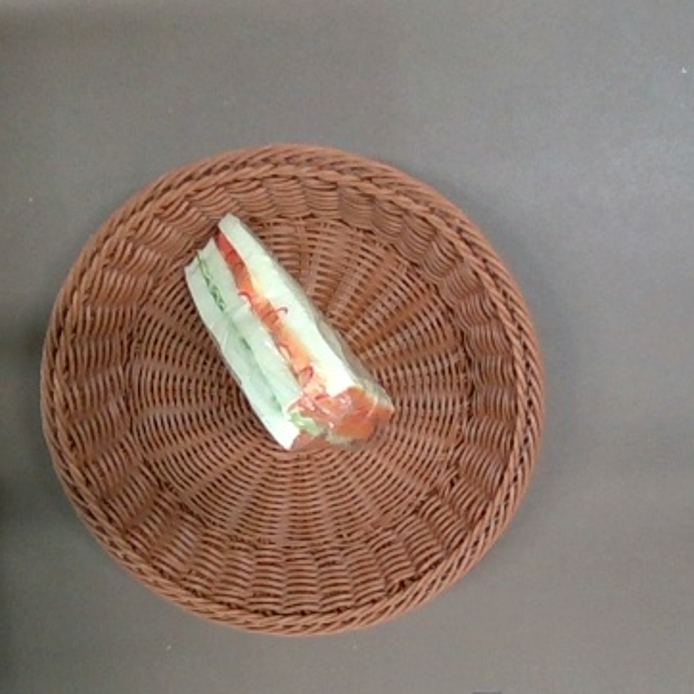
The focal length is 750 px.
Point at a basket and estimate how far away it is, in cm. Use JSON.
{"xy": [133, 499], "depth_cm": 47.0}
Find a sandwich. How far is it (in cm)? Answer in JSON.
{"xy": [286, 344], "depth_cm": 36.8}
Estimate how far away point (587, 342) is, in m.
0.48
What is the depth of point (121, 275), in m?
0.43
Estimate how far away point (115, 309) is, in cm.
44.3
